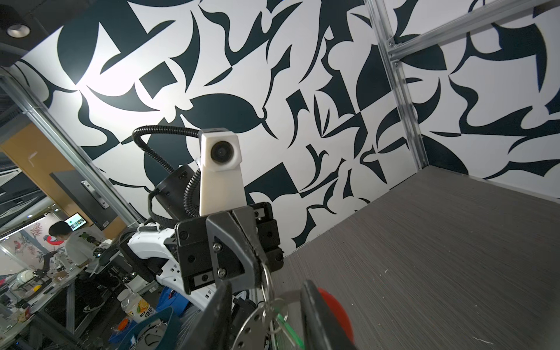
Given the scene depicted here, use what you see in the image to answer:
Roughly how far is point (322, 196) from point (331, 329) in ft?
2.44

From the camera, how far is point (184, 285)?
0.18m

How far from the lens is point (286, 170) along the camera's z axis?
731mm

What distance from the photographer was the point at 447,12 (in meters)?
0.47

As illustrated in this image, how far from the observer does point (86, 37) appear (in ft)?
1.80

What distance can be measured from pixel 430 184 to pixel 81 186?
113.7 centimetres

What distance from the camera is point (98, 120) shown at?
23.87 inches

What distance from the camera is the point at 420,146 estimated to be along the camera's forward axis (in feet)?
2.43

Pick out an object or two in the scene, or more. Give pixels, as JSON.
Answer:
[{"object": "small wire ring", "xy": [266, 288]}, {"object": "pierced hoop", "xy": [255, 327]}]

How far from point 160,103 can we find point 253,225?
610 mm

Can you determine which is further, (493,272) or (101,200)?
(101,200)

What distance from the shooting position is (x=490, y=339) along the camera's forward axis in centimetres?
32.7

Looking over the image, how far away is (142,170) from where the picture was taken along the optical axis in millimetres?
664

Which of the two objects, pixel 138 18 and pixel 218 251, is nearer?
pixel 218 251

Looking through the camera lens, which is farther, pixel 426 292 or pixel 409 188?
pixel 409 188

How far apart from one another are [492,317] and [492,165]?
1.328 ft

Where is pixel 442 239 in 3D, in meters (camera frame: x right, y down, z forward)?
(0.441, 0.148, 0.492)

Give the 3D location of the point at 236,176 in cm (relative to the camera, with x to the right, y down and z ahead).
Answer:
(-3.0, -0.1, 19.5)
